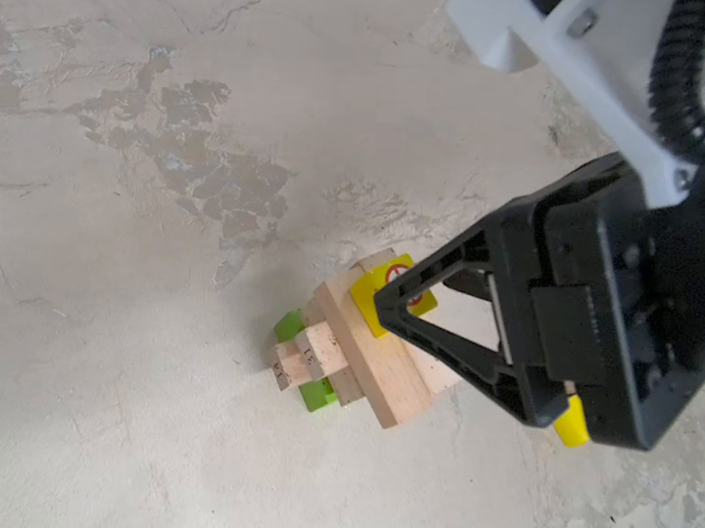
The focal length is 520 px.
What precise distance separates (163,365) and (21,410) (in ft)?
0.288

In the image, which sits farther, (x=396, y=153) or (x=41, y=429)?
(x=396, y=153)

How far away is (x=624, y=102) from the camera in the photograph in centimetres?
16.6

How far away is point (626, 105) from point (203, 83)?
33.8 centimetres

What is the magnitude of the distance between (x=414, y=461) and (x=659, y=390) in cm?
23.1

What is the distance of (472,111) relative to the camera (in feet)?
1.842

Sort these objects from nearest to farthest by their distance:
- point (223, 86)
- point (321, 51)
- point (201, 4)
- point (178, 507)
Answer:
point (178, 507) → point (223, 86) → point (201, 4) → point (321, 51)

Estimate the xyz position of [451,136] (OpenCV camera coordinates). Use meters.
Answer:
(0.084, -0.109, 0.532)

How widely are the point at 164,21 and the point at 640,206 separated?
39.8 cm

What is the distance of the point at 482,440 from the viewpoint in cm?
40.6

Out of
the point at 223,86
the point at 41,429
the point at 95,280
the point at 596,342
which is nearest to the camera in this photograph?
the point at 596,342

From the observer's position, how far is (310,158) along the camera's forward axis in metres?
0.442

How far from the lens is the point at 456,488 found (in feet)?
1.243

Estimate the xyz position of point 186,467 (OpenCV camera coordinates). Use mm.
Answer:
(-100, 115, 295)

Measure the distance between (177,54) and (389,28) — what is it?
8.95 inches

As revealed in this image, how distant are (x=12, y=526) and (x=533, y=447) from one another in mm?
361

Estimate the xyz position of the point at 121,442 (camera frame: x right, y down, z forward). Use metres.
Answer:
(-0.136, 0.099, 0.282)

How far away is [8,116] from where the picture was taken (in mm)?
331

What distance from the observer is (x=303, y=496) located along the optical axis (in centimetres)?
32.3

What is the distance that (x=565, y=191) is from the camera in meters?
0.179

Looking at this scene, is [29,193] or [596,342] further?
[29,193]

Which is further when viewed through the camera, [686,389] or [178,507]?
[178,507]

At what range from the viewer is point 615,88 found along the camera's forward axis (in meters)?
0.168
